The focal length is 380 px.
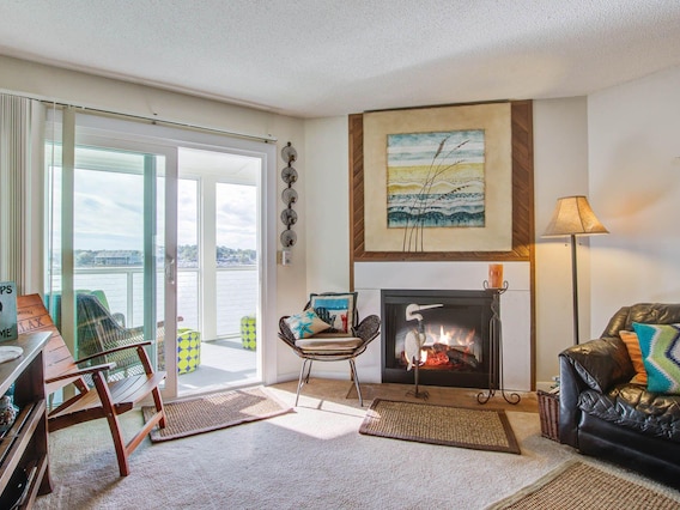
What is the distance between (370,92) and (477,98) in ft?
2.89

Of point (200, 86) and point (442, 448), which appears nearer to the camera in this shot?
point (442, 448)

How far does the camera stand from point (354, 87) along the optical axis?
9.46 ft

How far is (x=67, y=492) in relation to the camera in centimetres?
177

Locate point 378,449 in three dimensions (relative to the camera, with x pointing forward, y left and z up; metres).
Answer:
(2.16, -0.22, -1.11)

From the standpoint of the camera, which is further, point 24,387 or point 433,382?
point 433,382

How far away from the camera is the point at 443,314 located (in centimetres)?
326

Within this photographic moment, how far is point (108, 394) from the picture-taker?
73.6 inches

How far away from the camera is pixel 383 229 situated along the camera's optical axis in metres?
3.33

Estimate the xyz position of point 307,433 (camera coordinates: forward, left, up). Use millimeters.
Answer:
(2357, 205, -1114)

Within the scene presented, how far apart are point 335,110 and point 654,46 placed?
7.19 feet

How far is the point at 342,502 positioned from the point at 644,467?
1453mm

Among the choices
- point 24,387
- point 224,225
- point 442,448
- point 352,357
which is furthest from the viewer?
point 224,225

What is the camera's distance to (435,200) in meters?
3.22

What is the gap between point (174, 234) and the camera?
9.62 ft

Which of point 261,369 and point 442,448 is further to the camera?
point 261,369

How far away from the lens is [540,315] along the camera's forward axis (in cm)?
309

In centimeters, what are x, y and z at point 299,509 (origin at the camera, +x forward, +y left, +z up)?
(164, 17, -110)

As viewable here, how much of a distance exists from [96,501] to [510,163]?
342 centimetres

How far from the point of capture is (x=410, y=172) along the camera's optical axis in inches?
129

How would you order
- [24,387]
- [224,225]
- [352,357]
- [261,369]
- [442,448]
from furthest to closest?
[224,225]
[261,369]
[352,357]
[442,448]
[24,387]

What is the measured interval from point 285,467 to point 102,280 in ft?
6.03

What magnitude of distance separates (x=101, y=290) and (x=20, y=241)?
0.56 m
